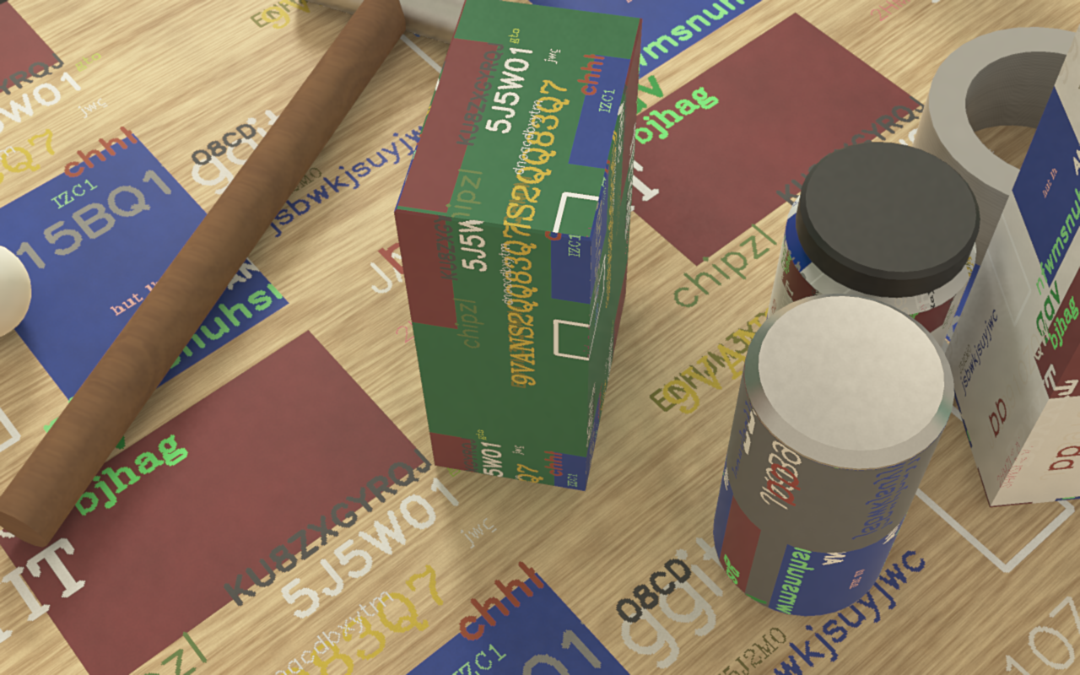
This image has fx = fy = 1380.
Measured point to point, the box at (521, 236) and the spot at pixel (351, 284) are 203 millimetres apart.
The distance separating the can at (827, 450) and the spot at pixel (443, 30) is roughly 343 millimetres.
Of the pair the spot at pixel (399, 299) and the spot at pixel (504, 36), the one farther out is the spot at pixel (399, 299).
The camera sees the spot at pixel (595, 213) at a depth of 422 millimetres.
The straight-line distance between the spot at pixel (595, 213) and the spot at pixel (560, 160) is 24 millimetres.
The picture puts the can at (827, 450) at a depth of 421 millimetres.
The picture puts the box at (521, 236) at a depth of 422 millimetres.
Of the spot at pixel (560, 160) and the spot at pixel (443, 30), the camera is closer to the spot at pixel (560, 160).
